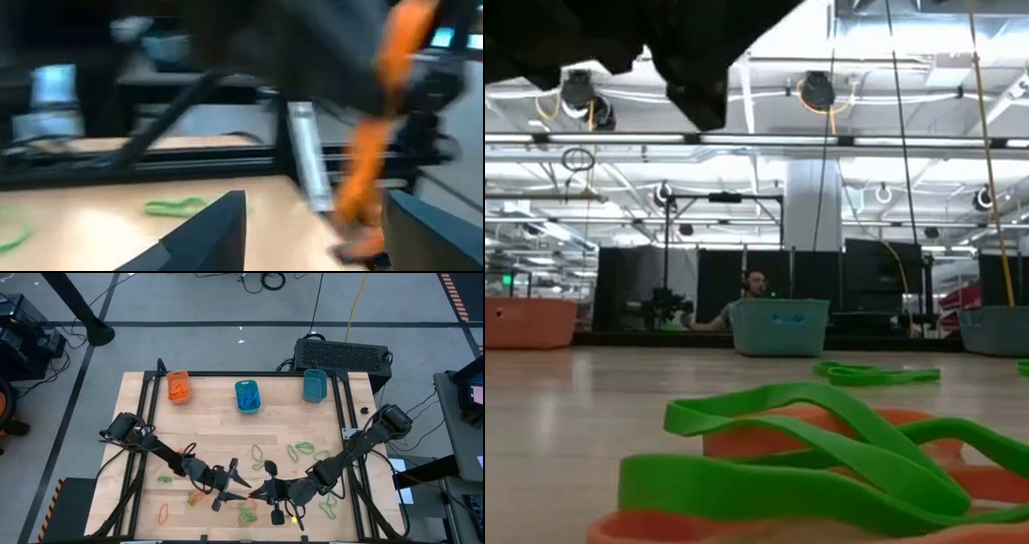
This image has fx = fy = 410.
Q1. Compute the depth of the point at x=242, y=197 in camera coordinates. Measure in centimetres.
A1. ~10.1 cm

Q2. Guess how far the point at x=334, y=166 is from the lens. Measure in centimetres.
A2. ~58.7 cm

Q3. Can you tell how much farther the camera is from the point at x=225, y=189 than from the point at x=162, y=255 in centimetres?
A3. ~44.7 cm

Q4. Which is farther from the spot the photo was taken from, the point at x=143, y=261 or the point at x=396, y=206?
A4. the point at x=396, y=206

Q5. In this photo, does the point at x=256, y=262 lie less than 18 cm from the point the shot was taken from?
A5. no

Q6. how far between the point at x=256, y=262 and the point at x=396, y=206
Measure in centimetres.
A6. ~29.7 cm

